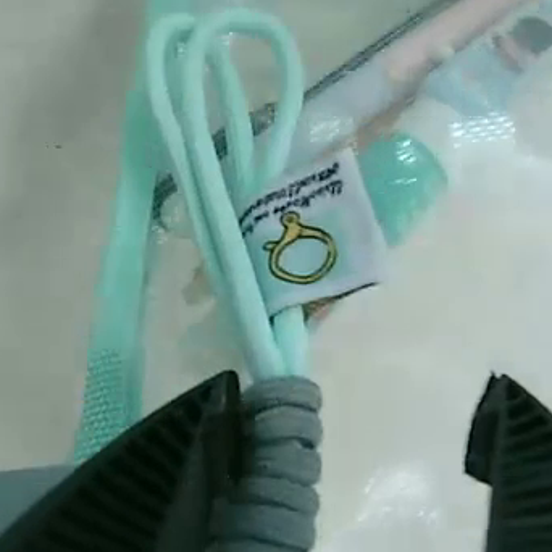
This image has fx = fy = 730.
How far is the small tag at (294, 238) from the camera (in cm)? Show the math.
Physical span: about 2.4 cm
Edge pixels: (250, 253), (371, 212)
Span in pixels = sqrt((371 - 250)^2 + (253 - 212)^2) = 128 px
Depth = focal length * physical span / span in pixels = 730 * 2.4 / 128 = 13.7 cm
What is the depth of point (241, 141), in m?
0.15
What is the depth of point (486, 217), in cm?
23.5
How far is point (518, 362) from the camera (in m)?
0.24
